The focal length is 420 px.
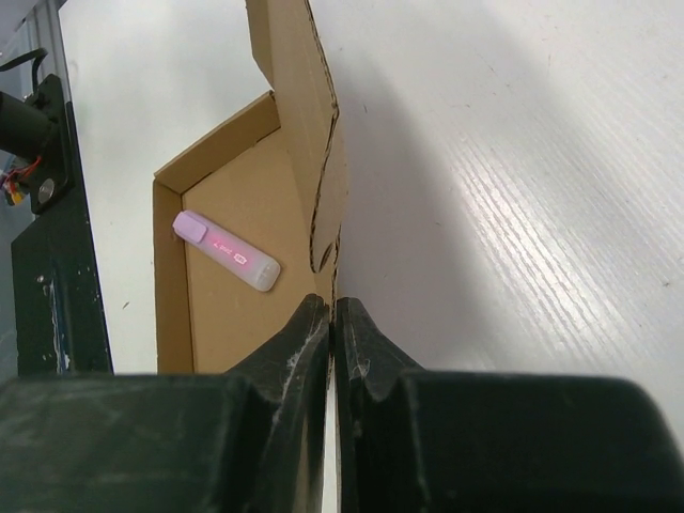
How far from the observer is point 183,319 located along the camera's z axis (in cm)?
31.8

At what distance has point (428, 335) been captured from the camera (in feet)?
0.809

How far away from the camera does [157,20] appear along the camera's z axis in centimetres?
47.7

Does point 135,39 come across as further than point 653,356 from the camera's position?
Yes

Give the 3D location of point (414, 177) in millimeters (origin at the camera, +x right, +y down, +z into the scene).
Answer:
(49, -49, 275)

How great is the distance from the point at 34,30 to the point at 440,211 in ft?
2.321

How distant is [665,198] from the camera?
208mm

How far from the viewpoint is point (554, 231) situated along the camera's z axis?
0.750ft

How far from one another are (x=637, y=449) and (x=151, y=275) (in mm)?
392

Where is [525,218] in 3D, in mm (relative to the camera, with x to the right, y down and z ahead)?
(106, -20, 237)

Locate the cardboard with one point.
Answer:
[311,119]

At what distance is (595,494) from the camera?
28 mm

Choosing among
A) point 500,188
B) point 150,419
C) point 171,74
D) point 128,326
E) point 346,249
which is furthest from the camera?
point 171,74

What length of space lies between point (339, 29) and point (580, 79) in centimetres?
18.9

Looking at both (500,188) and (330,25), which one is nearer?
(500,188)

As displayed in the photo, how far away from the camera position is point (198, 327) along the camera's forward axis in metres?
0.319

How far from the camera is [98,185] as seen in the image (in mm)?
450

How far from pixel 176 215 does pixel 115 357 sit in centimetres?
13.9
